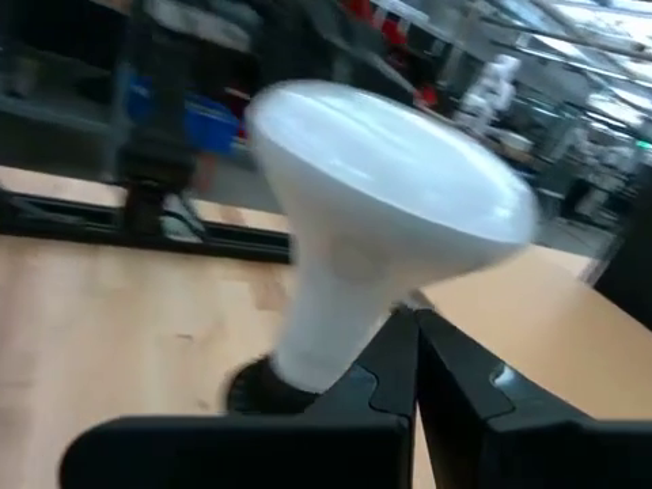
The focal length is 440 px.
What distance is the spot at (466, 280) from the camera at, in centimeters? 89.0 centimeters, roughly.
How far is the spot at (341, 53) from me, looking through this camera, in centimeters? 21.8 centimeters or so.
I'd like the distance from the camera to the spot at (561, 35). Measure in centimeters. Roughly 487.8 centimeters.
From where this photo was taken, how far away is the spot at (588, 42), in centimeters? It's about 475.6 centimeters away.
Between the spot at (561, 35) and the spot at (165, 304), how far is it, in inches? Around 229.9 inches.
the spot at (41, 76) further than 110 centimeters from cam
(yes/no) Yes.
